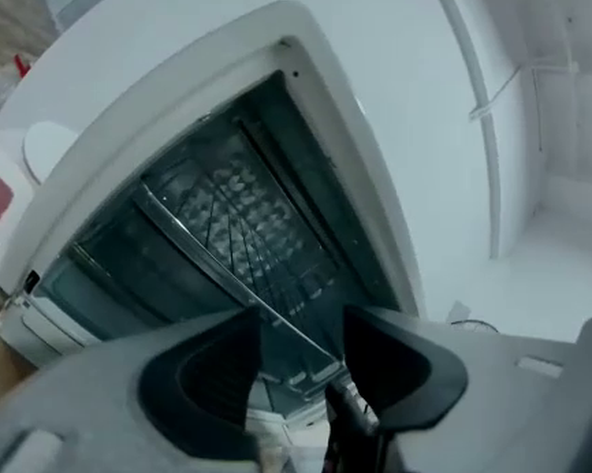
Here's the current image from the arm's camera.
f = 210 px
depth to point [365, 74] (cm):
53.4
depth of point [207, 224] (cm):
34.7
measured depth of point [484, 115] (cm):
73.0
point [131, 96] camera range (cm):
6.0
